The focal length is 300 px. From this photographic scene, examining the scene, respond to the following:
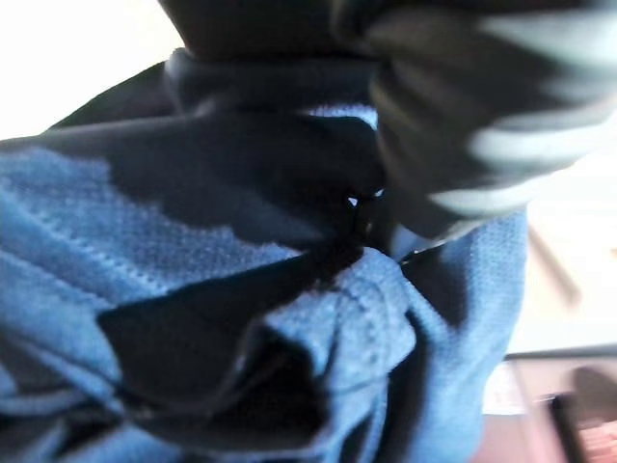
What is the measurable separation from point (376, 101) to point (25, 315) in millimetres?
115

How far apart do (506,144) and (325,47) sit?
0.06m

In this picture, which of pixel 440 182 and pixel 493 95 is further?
pixel 440 182

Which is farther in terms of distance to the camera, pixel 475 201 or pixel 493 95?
pixel 475 201

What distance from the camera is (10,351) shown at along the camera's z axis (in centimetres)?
8.9

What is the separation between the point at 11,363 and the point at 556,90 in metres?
0.16

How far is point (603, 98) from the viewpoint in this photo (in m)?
0.06

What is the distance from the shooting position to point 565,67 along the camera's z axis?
56 mm

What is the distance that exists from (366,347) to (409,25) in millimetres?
81

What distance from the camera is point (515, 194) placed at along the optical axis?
0.290ft

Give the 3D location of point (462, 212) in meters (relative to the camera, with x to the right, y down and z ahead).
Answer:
(0.045, -0.011, 0.092)

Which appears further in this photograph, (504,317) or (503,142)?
(504,317)

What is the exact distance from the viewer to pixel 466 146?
0.07 meters

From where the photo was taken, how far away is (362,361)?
8.9 cm

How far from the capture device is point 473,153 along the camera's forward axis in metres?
0.08

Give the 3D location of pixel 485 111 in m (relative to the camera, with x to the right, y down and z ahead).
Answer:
(0.038, -0.031, 0.067)

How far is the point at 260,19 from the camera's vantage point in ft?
0.32
